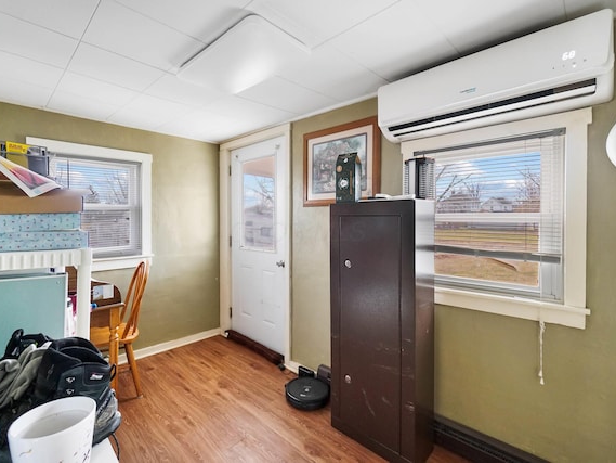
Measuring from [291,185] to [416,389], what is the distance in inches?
74.5

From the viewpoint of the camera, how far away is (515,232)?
182cm

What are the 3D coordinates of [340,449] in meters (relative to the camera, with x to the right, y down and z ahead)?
(0.19, 1.32, 1.96)

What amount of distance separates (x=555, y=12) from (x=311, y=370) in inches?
108

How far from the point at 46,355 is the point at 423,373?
5.82 feet

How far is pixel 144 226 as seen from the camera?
313 cm

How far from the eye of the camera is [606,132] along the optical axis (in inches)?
59.6

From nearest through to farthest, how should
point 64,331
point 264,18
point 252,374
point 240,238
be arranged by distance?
point 64,331
point 264,18
point 252,374
point 240,238

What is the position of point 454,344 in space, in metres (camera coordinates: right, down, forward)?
(0.89, 0.69, 2.01)

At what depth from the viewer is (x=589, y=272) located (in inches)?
62.3

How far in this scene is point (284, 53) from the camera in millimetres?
1626

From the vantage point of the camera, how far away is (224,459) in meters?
1.88

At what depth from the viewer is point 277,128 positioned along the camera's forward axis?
3.04 meters

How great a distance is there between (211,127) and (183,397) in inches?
93.0

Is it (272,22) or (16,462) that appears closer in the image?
(16,462)

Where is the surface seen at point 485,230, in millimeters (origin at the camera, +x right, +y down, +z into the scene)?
(1037, -6, 1927)

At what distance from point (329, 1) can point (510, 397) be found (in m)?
2.17

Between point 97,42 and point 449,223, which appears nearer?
point 97,42

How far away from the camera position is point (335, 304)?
2.08 meters

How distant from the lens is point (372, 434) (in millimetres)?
1926

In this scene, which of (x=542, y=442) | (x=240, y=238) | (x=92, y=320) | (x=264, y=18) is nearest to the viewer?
(x=264, y=18)

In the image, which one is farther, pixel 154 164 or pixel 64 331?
pixel 154 164

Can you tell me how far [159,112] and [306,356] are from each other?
2425 mm
